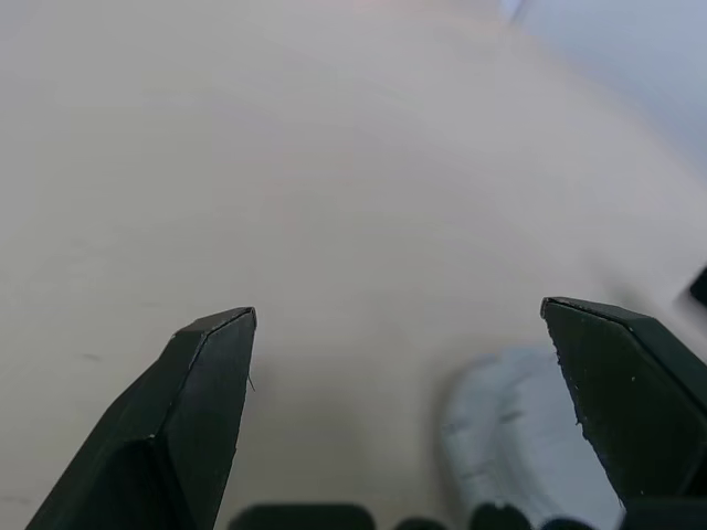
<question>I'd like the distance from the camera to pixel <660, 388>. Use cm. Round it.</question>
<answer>6</answer>
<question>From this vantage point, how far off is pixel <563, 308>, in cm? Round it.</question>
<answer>10</answer>
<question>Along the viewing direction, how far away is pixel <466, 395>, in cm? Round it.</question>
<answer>17</answer>
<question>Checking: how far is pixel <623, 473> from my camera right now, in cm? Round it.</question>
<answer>7</answer>
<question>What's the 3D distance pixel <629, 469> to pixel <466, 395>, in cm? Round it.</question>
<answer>10</answer>
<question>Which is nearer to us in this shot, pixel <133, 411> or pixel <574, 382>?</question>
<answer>pixel <133, 411></answer>
